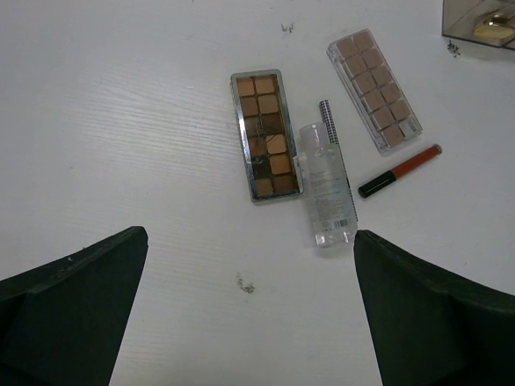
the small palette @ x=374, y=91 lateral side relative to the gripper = right
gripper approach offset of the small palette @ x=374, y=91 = 0.231 metres
